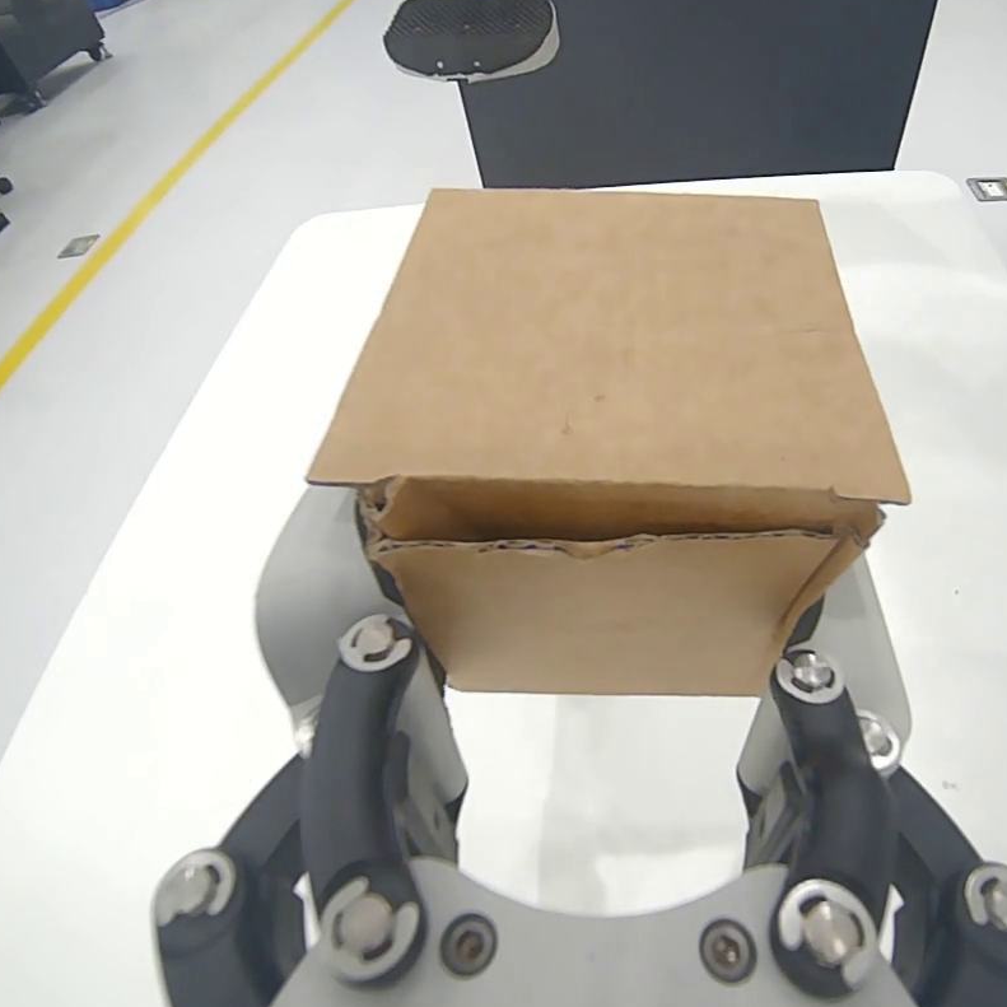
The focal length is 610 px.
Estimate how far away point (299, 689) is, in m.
0.084
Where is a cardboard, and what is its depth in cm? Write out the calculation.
Location: (612, 437)
Edge pixels: (324, 439), (894, 447)
Size in the image = sqrt((894 - 324)^2 + (447 - 439)^2) = 570 px
Physical size ≈ 8.1 cm
Distance from the camera = focal length * physical size / size in the image = 610 * 8.1 / 570 = 8.7 cm
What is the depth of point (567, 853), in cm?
25.1
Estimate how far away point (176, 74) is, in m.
2.995
